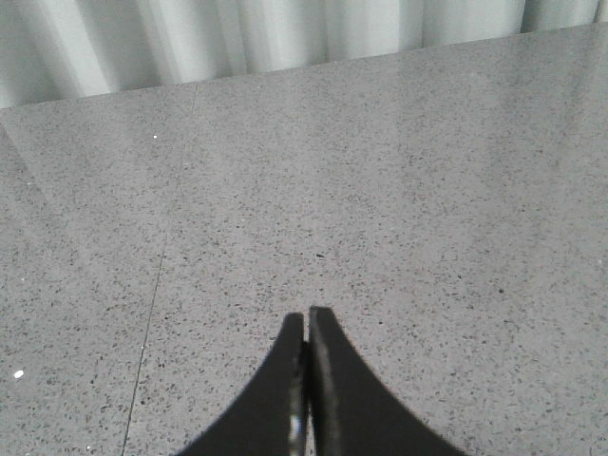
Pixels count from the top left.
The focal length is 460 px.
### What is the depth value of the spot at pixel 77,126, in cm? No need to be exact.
58

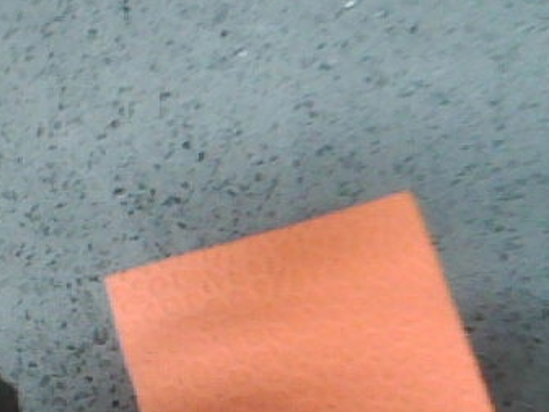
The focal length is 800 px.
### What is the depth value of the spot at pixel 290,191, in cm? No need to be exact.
21

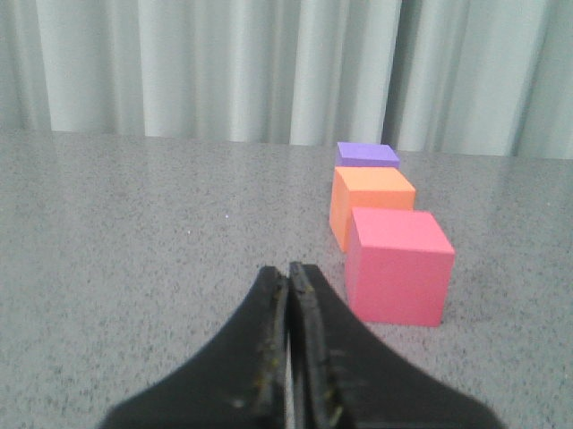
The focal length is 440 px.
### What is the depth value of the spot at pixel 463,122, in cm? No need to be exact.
70

